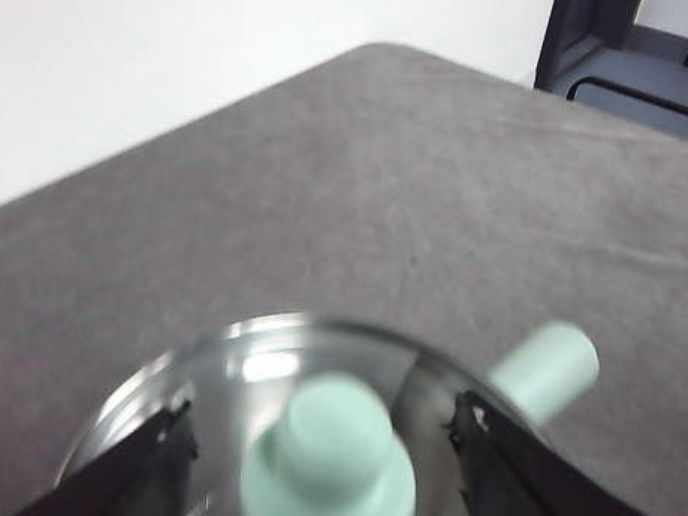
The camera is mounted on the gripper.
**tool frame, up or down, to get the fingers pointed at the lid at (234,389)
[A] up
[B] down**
B

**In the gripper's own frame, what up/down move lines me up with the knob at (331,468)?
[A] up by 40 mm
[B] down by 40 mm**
B

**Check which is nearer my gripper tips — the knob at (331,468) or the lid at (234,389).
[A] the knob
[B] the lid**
A

